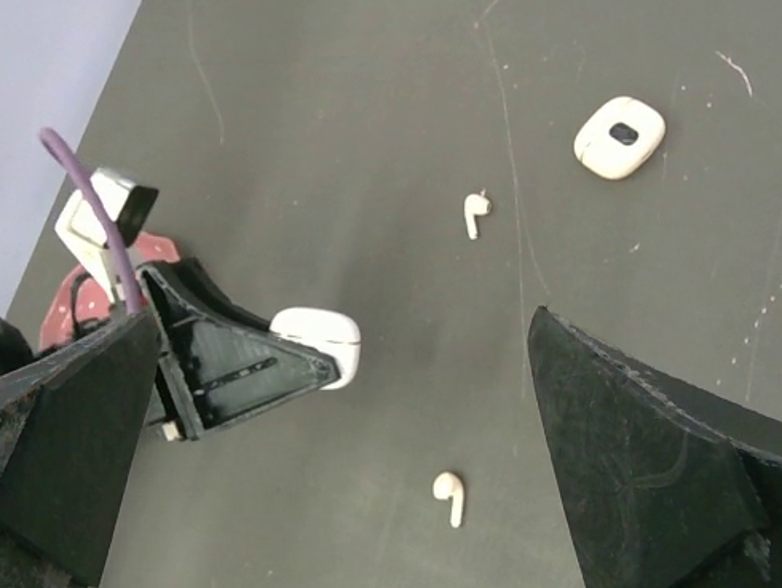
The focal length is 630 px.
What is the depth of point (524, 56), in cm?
48.3
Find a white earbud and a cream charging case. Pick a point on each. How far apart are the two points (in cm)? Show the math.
White earbud: pixel (477, 205), depth ~ 44.8 cm
Cream charging case: pixel (623, 133), depth ~ 39.8 cm
Offset across the image ~ 9.4 cm
Depth offset = 44.8 - 39.8 = 5.0 cm
Straight-line distance = sqrt(offset across the image**2 + depth offset**2) = sqrt(9.4**2 + 5.0**2) = 10.6 cm
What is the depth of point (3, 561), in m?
0.084
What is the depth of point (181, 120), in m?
0.663
